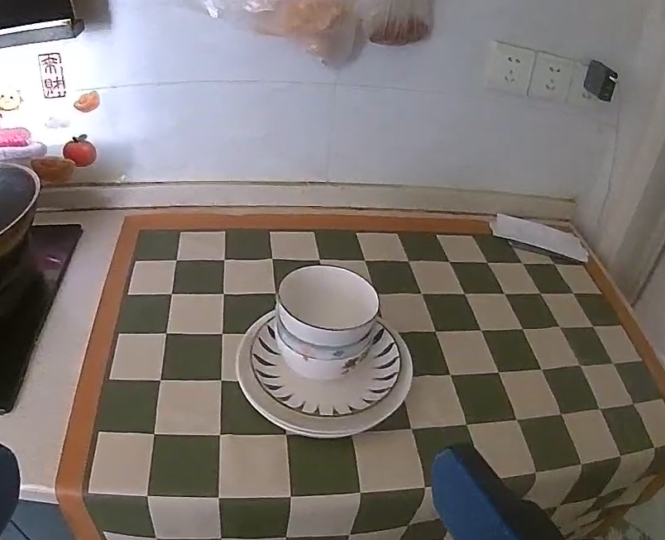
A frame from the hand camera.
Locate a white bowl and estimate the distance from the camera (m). [326, 327], 0.502 meters
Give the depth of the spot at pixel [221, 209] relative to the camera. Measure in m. 0.876 meters
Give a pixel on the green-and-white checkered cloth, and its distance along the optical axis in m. [508, 347], 0.701 meters
